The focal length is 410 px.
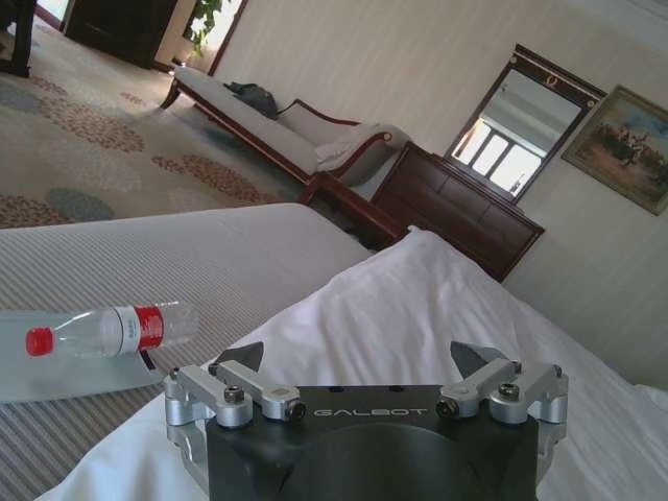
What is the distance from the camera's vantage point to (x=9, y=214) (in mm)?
1352

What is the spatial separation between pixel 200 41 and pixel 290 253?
4543 millimetres

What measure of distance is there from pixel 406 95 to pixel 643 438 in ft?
10.021

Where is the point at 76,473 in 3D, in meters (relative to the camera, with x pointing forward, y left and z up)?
(0.260, 0.166, -0.139)

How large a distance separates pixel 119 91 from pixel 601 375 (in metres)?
3.485

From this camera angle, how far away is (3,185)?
145.3 cm

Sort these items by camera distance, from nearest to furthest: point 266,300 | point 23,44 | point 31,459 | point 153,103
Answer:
point 31,459 → point 266,300 → point 23,44 → point 153,103

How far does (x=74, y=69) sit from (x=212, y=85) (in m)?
0.960

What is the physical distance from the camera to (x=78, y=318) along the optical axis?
49.9 cm

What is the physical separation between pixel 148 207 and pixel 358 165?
158.1 cm

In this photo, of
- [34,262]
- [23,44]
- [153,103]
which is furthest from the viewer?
[153,103]

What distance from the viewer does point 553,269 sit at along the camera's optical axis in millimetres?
3260

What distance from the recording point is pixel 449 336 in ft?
2.698

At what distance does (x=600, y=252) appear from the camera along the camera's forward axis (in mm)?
3135

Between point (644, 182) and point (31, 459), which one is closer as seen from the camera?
point (31, 459)

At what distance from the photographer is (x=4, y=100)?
1.984m

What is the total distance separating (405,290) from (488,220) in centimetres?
226.5

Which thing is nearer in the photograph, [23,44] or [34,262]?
[34,262]

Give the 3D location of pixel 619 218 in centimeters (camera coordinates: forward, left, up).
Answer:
(306.3, -212.0, 27.8)

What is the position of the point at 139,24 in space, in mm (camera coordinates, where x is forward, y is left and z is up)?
(3970, 1921, 2253)

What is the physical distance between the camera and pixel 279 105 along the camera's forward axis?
3805 mm

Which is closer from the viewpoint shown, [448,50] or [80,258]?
[80,258]

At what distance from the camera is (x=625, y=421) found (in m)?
0.979
